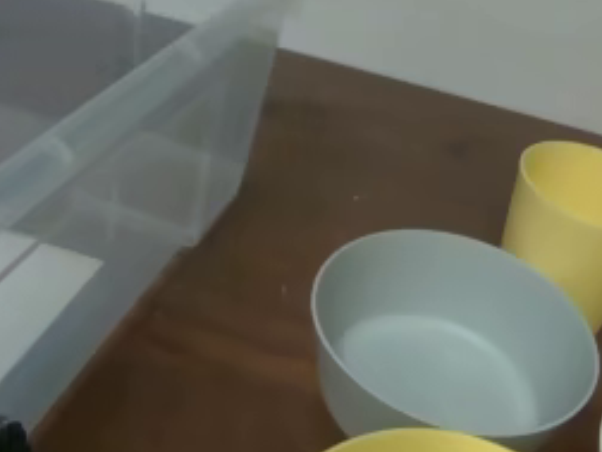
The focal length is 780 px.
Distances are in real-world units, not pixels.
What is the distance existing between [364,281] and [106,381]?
11.5 centimetres

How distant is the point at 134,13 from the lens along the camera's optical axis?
1.363 feet

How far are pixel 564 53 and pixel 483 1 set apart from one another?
0.244 ft

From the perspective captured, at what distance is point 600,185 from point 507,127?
0.202m

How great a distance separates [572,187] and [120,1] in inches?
9.99

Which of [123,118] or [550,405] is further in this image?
[550,405]

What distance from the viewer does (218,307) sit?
36.3 centimetres

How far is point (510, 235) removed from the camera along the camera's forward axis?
0.368 m

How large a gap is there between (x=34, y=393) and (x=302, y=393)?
0.337 ft

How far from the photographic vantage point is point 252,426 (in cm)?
31.0

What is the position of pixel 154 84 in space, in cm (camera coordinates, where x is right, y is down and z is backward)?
(-4.5, -4.5, -25.1)

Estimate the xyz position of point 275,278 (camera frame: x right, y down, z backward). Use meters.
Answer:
(-0.011, 0.026, -0.388)

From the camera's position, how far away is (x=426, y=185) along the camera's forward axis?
48.4 cm

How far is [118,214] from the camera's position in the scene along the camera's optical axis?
29.1 cm

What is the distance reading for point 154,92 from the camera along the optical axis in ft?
0.818

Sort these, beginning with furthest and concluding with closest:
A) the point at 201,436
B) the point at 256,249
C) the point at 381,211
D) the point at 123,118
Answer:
the point at 381,211, the point at 256,249, the point at 201,436, the point at 123,118

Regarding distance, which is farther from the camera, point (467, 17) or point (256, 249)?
point (467, 17)

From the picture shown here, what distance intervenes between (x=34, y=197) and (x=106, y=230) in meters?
0.091

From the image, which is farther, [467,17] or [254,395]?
[467,17]

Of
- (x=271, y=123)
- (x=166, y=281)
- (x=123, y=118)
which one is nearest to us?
(x=123, y=118)

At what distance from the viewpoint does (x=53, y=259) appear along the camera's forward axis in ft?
0.834

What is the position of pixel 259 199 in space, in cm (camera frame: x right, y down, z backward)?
(-2.2, -1.5, -44.2)

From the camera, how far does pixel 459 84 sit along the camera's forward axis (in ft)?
1.979
